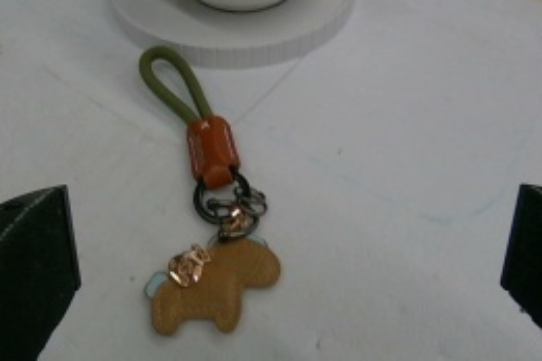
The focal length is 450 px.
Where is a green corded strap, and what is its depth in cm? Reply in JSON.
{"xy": [156, 54], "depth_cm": 26.3}
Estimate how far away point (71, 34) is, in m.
0.292
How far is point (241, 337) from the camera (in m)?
0.178
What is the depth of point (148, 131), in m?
0.242
